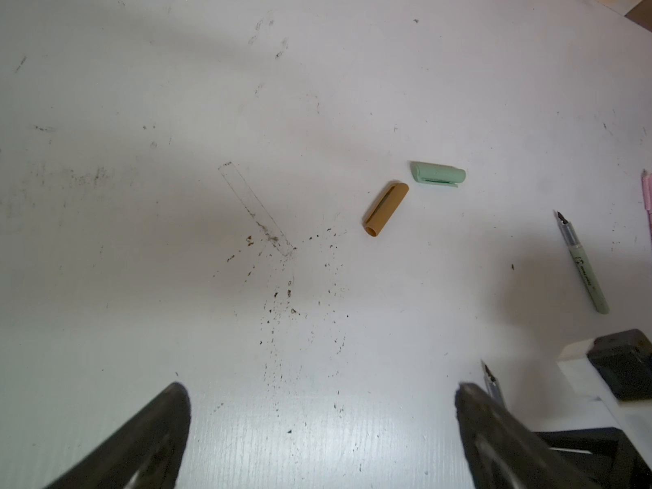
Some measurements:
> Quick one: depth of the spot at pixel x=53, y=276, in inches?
Roughly 6.9 inches.
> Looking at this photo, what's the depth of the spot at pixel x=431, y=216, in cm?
It's 27.2 centimetres away.
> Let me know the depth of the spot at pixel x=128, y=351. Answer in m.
0.180 metres or so.
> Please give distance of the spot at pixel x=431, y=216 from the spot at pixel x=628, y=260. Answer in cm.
Roughly 30.9 centimetres in a straight line.
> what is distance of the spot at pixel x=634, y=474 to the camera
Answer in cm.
Looks like 18.5 centimetres.
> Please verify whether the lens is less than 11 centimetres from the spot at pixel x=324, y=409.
No.
